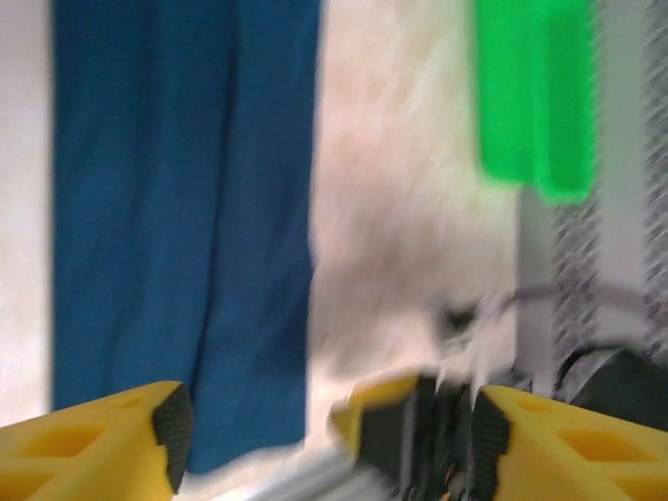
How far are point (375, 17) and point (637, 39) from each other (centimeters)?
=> 50.9 centimeters
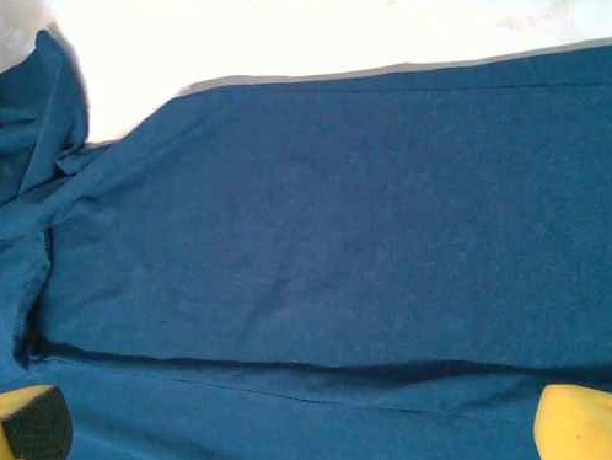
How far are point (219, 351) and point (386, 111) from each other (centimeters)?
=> 17.5 centimeters
